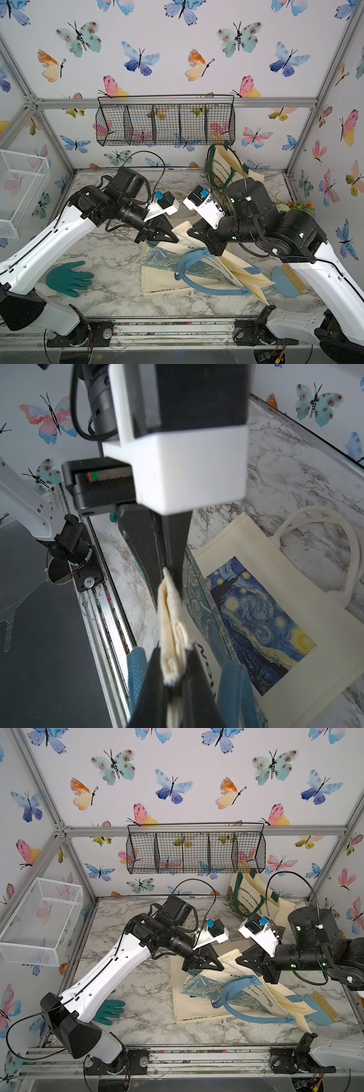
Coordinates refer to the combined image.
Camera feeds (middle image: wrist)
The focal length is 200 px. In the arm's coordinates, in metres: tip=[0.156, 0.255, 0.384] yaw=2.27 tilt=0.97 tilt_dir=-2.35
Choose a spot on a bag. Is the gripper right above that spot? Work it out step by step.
Bag: pixel (170, 610)
Spot straight below the gripper: (194, 663)
Error right in the picture ≈ 0.001 m
Error up in the picture ≈ 0.021 m
Picture right, in the arm's axes = (cos(yaw), sin(yaw)) = (cos(2.27), sin(2.27)) = (-0.644, 0.765)
Picture up, in the arm's axes = (-sin(yaw), cos(yaw)) = (-0.765, -0.644)
Move = error right · picture right + error up · picture up = 0.001 · (-0.644, 0.765) + 0.021 · (-0.765, -0.644) = (-0.017, -0.013) m
Goal = tip + move = (0.156, 0.255) + (-0.017, -0.013) = (0.139, 0.242) m
Length of the move = √((-0.017)² + (-0.013)²) = 0.021 m
Lined up (within 0.02 m)? 0.021 ≥ 0.02, so no
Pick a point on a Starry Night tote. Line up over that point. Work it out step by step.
Starry Night tote: pixel (286, 616)
Spot straight below the gripper: (194, 663)
Error right in the picture ≈ 0.197 m
Error up in the picture ≈ 0.084 m
Picture right, in the arm's axes = (cos(yaw), sin(yaw)) = (cos(2.27), sin(2.27)) = (-0.644, 0.765)
Picture up, in the arm's axes = (-sin(yaw), cos(yaw)) = (-0.765, -0.644)
Move = error right · picture right + error up · picture up = 0.197 · (-0.644, 0.765) + 0.084 · (-0.765, -0.644) = (-0.191, 0.097) m
Goal = tip + move = (0.156, 0.255) + (-0.191, 0.097) = (-0.035, 0.352) m
Length of the move = √((-0.191)² + 0.097²) = 0.214 m
Lined up to begin with (within 0.02 m)? 0.214 ≥ 0.02, so no
